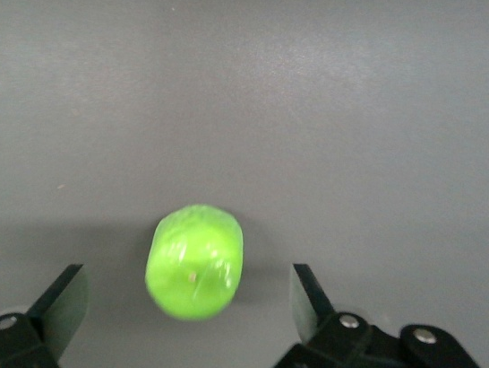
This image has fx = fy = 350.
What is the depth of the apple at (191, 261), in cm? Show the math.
Physical size ≈ 6.0 cm
Edge pixels: (148, 254), (242, 270)
Size in pixels = sqrt((242 - 148)^2 + (270 - 254)^2) = 95 px
Depth = focal length * physical size / size in pixels = 350 * 6.0 / 95 = 22.1 cm
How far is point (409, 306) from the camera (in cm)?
27.8
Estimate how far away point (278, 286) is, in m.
0.281
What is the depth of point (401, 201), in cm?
27.8
